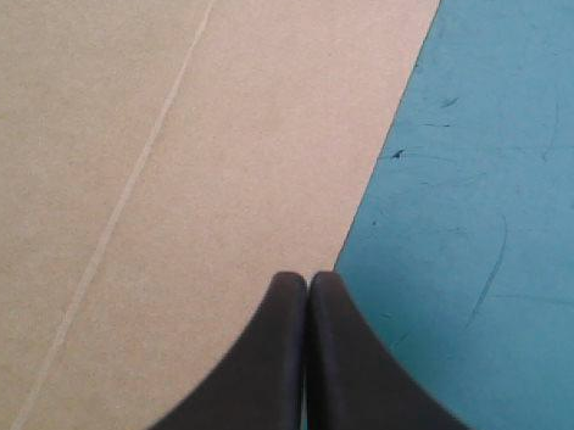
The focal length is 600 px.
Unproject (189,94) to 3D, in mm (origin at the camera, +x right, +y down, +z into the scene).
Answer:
(-45, -56, 276)

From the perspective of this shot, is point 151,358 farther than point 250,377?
Yes

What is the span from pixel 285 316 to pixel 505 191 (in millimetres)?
184

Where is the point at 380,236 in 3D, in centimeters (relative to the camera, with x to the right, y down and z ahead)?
(4.0, 0.9, 26.1)

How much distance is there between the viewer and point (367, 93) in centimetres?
26.7

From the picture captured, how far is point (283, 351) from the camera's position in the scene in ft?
0.295

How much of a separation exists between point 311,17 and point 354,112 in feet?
0.164

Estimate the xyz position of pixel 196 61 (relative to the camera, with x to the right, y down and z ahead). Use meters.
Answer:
(-0.042, -0.072, 0.278)

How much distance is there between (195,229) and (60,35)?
116 millimetres

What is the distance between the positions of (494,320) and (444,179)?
0.201ft

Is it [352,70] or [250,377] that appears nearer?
[250,377]

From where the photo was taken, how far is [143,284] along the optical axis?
0.887 ft

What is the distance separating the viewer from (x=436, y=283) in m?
0.256

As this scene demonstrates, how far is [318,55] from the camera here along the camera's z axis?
0.888ft

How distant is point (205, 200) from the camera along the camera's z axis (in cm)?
27.1

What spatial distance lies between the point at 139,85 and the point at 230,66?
0.145 ft

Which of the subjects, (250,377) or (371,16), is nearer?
(250,377)

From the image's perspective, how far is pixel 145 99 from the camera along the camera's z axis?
279mm

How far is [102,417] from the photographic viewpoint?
0.267 metres

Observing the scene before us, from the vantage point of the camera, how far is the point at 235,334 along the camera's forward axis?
0.264 metres

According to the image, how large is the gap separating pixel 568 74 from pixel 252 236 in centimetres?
15.5
